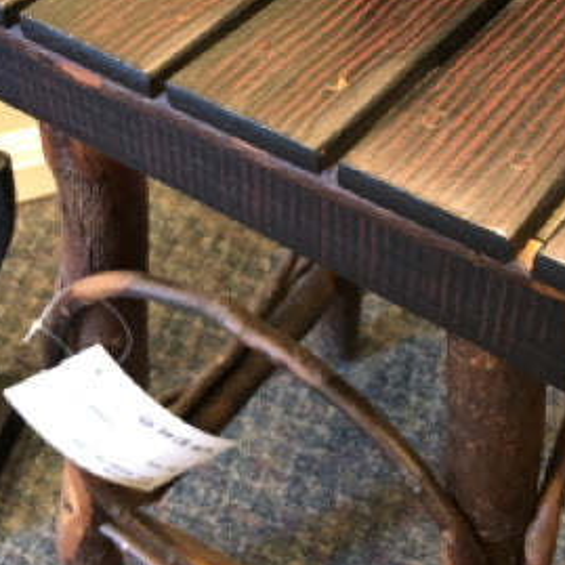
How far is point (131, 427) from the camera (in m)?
0.739
